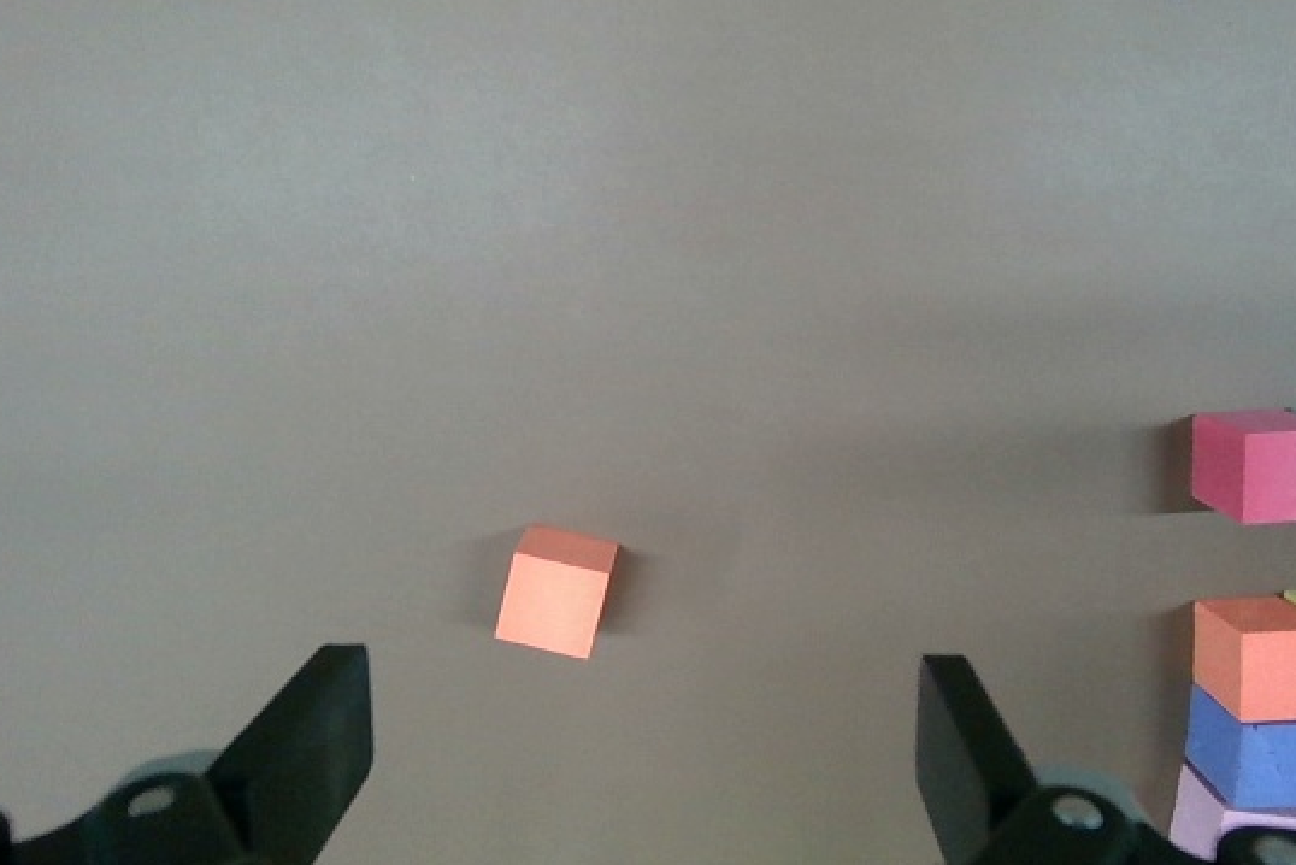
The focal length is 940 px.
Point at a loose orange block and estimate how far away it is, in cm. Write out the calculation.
Position in the image: (555, 593)
Endpoints: (542, 648), (572, 531)
Size in pixels = √((572 - 542)² + (648 - 531)²) = 121 px
True size ≈ 7.8 cm
Distance = focal length · true size / size in pixels = 940 · 7.8 / 121 = 60.6 cm
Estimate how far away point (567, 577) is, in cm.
59.2
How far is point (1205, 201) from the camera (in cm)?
61.8
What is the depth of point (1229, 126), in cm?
61.1
